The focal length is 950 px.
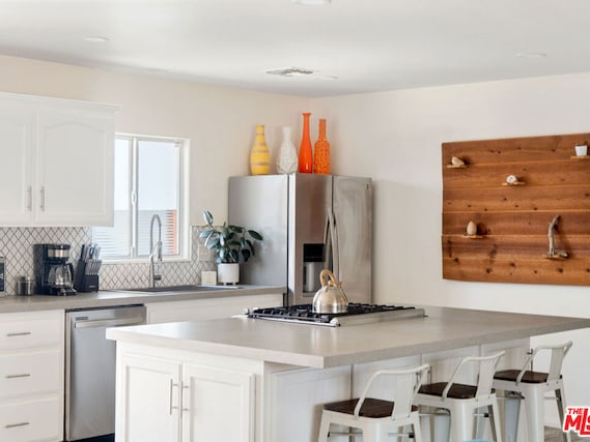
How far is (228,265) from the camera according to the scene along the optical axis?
6.92 meters

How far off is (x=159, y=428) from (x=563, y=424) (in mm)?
2096

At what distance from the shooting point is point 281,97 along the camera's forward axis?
760 centimetres

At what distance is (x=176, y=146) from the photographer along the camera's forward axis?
698 centimetres

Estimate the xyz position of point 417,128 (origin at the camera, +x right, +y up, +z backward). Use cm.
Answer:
(92, 70, -716)

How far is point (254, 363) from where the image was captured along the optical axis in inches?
143

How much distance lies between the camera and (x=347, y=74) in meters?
6.43

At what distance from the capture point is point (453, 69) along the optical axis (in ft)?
20.6

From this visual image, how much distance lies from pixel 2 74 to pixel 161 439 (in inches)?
111

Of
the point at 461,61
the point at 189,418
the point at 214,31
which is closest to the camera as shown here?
the point at 189,418

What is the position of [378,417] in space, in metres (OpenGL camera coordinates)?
(0.33, -0.77, -3.70)

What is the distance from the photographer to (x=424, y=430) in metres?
4.54

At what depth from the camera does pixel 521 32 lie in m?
5.03

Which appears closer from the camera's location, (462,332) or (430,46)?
(462,332)

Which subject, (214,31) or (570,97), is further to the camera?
(570,97)

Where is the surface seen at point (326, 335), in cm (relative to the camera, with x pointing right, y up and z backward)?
(13, -48, -399)

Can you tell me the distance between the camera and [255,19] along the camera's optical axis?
15.5 feet

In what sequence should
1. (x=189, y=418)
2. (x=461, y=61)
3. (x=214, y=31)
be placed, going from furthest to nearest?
(x=461, y=61) > (x=214, y=31) > (x=189, y=418)

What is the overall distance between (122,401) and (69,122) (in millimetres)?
2218

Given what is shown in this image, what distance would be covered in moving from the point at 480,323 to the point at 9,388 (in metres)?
2.56

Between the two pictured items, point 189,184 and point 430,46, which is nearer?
point 430,46

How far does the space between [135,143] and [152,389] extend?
9.70 feet

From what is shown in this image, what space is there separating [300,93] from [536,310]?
8.12 feet
